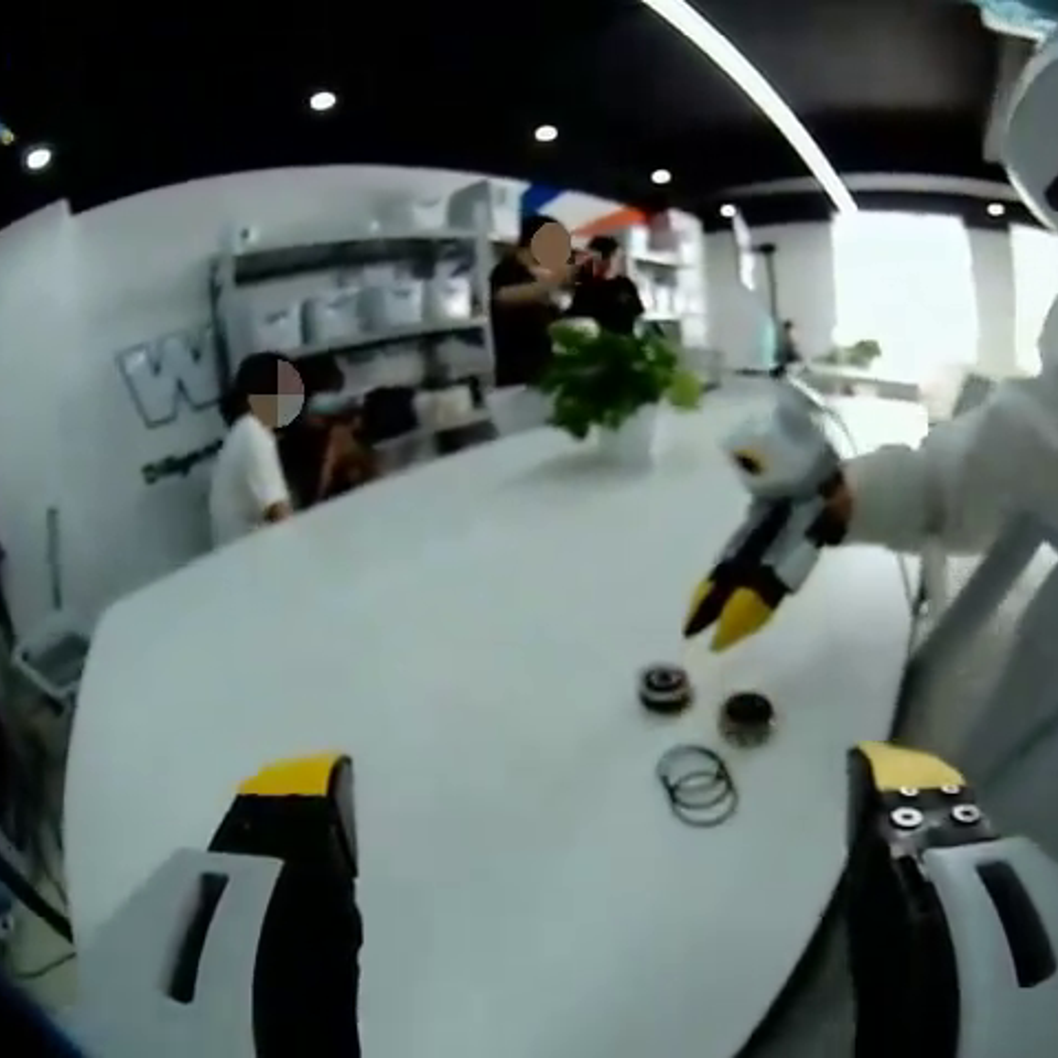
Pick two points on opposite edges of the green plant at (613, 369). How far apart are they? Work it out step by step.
Actual size: about 28.3 cm
Edges: (541, 389), (676, 353)
Apparent size = sqrt((676 - 541)^2 + (389 - 353)^2) = 140 px
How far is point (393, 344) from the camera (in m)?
2.518
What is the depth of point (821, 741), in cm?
28.2
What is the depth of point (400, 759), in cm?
31.0
